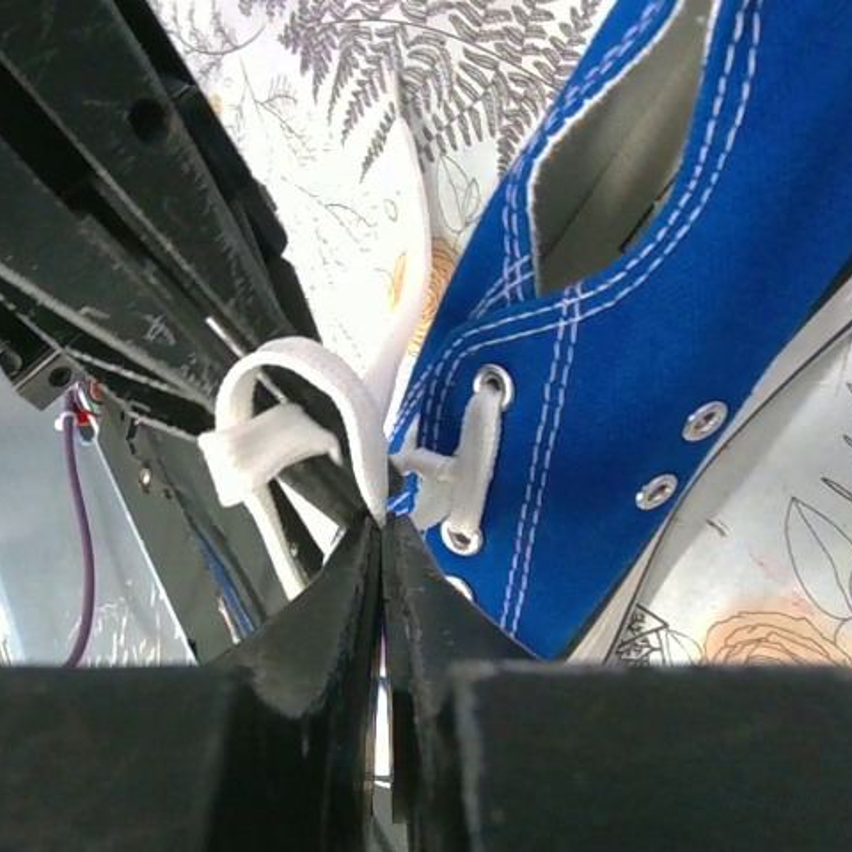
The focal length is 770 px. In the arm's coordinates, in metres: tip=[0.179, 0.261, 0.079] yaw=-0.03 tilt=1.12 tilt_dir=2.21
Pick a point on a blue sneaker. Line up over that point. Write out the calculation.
Blue sneaker: at (780, 141)
Spot straight below the gripper: (451, 517)
Gap right in the image ~ 0.066 m
Gap up in the image ~ 0.061 m
Image right, in the arm's axes = (cos(yaw), sin(yaw)) = (cos(-0.03), sin(-0.03)) = (1.000, -0.030)
Image up, in the arm's axes = (-sin(yaw), cos(yaw)) = (0.030, 1.000)
Move = gap right * image right + gap up * image up = 0.066 * (1.000, -0.030) + 0.061 * (0.030, 1.000) = (0.068, 0.059) m
New position = tip + move = (0.179, 0.261) + (0.068, 0.059) = (0.247, 0.320) m
Distance to move = sqrt(0.068**2 + 0.059**2) = 0.090 m
Lined up already (within 0.02 m)? 0.090 >= 0.02, so no
